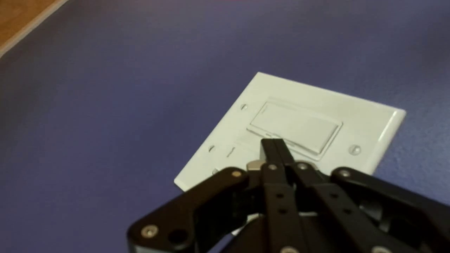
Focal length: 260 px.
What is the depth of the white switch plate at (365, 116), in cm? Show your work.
True size ≈ 14.2 cm
Edge pixels: (211, 132), (405, 115)
Apparent size = √((405 - 211)² + (132 - 115)²) = 195 px
Depth = focal length × true size / apparent size = 260 × 14.2 / 195 = 18.9 cm
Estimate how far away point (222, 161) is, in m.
0.21
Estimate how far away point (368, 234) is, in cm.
7.5
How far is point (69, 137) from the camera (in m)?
0.33
